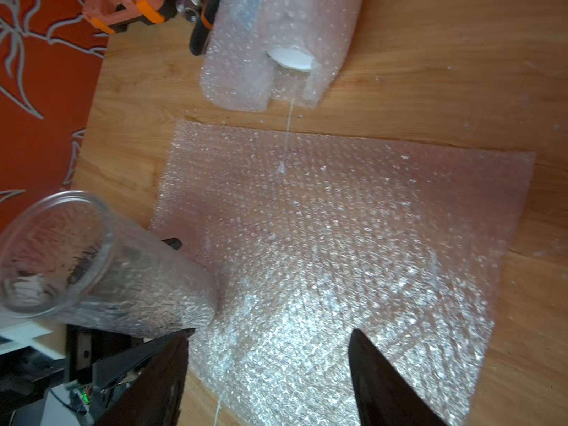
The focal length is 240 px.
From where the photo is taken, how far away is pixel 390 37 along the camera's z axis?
0.790ft

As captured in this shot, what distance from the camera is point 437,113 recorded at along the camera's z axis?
8.49 inches

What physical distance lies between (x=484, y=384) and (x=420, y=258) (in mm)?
89

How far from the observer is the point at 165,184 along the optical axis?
377 mm

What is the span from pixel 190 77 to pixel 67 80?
15.80 inches

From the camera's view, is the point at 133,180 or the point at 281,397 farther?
the point at 133,180

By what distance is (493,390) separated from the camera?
7.18 inches

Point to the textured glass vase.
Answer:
(102, 273)

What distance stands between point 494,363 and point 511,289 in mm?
51

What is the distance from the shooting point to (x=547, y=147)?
183mm

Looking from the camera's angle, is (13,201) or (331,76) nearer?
(331,76)

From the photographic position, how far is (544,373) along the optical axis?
6.78 inches

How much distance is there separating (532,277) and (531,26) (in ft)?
0.584

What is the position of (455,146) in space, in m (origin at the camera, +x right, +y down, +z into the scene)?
(0.143, -0.052, 0.207)

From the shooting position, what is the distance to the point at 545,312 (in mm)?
175

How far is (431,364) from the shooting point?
0.200 metres

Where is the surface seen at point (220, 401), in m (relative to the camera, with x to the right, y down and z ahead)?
(-0.076, 0.209, 0.283)

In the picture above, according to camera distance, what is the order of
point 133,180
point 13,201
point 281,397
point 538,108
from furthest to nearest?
point 13,201
point 133,180
point 281,397
point 538,108
